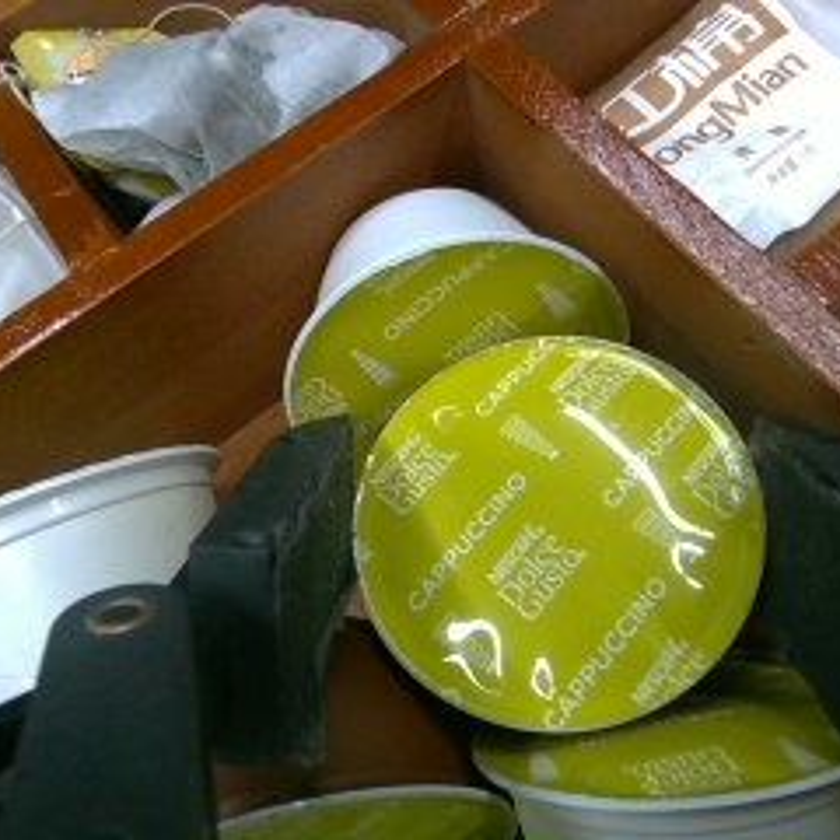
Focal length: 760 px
Could you estimate how far the yellow-green foil lid located at [561, 530] is from the camera?
(A) 0.089 m
(B) 0.052 m
Answer: A
Does a 0.09 m opening suffice to grasp the yellow-green foil lid located at [561, 530] across its width?
(A) Yes
(B) No
Answer: A
